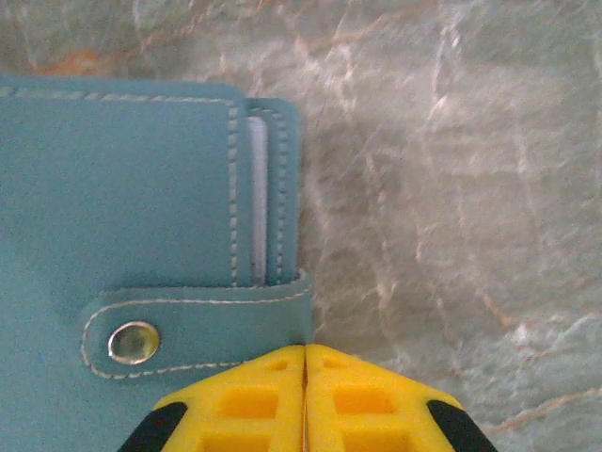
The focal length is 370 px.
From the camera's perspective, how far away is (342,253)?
92 mm

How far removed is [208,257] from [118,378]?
34mm

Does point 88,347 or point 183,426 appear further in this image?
point 88,347

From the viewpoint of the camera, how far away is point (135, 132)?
2.97 inches

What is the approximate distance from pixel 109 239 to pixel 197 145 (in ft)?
0.090

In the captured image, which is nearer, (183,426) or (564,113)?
(183,426)

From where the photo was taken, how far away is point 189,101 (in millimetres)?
76

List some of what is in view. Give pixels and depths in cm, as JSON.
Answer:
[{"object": "strap", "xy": [216, 316], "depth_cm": 8.1}, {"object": "metal stud", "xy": [133, 342], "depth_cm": 7.9}]

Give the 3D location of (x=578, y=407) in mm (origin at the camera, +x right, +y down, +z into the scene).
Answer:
(69, 47, 93)

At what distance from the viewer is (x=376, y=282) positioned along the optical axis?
9.2 centimetres

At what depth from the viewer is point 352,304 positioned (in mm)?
94

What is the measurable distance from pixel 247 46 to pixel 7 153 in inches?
2.20

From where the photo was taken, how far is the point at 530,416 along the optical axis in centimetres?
9.4

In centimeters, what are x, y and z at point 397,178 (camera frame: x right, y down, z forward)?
(2.2, -1.1, 8.8)

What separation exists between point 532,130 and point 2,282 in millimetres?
122

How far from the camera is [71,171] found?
7.6cm

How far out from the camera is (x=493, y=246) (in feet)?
0.289
